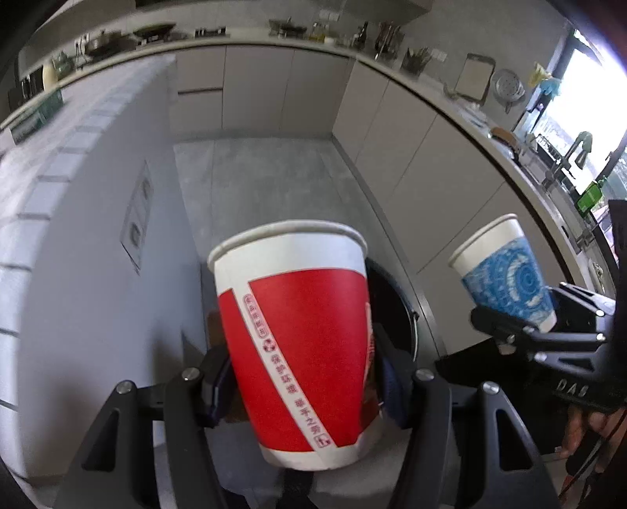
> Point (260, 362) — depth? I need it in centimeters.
I'd say 7.5 centimeters.
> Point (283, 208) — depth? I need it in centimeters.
I'd say 126.8 centimeters.
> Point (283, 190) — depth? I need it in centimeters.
I'd say 134.1 centimeters.
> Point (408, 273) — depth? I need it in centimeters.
I'd say 116.9 centimeters.
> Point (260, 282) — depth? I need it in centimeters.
I'd say 7.9 centimeters.
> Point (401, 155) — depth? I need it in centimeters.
I'd say 104.8 centimeters.
